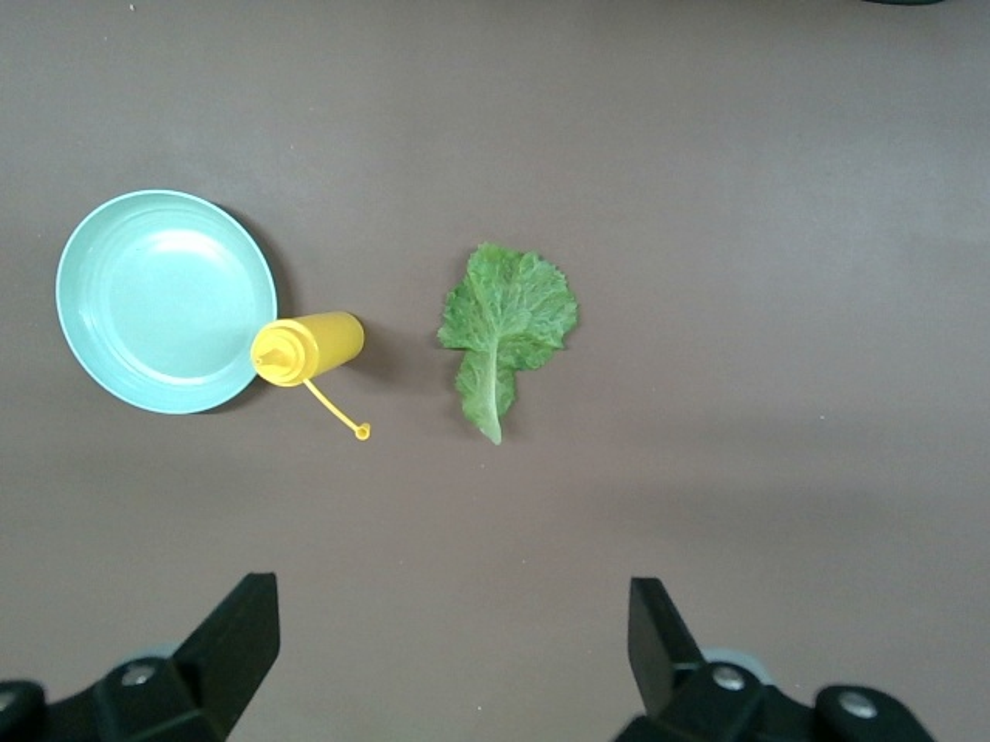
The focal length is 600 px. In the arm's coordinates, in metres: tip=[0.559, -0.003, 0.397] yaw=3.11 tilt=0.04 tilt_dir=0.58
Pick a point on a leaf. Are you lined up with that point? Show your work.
Leaf: pixel (511, 313)
Spot straight below the gripper: (494, 384)
Offset right in the picture ~ 0.015 m
Offset up in the picture ~ 0.063 m
Picture right, in the arm's axes = (cos(yaw), sin(yaw)) = (cos(3.11), sin(3.11)) = (-1.000, 0.032)
Picture up, in the arm's axes = (-sin(yaw), cos(yaw)) = (-0.032, -1.000)
Move = offset right * picture right + offset up * picture up = 0.015 * (-1.000, 0.032) + 0.063 * (-0.032, -1.000) = (-0.017, -0.063) m
Target = tip + move = (0.559, -0.003) + (-0.017, -0.063) = (0.542, -0.066) m
Distance to move = sqrt((-0.017)**2 + (-0.063)**2) = 0.065 m
Lined up (within 0.02 m)? 0.065 >= 0.02, so no
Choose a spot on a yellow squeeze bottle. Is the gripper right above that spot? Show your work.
Yellow squeeze bottle: pixel (294, 351)
Spot straight below the gripper: (494, 384)
Offset right in the picture ~ -0.131 m
Offset up in the picture ~ 0.043 m
Picture right, in the arm's axes = (cos(yaw), sin(yaw)) = (cos(3.11), sin(3.11)) = (-1.000, 0.032)
Picture up, in the arm's axes = (-sin(yaw), cos(yaw)) = (-0.032, -1.000)
Move = offset right * picture right + offset up * picture up = -0.131 * (-1.000, 0.032) + 0.043 * (-0.032, -1.000) = (0.130, -0.047) m
Target = tip + move = (0.559, -0.003) + (0.130, -0.047) = (0.689, -0.050) m
Distance to move = sqrt(0.130**2 + (-0.047)**2) = 0.138 m
Lined up (within 0.02 m)? 0.138 >= 0.02, so no
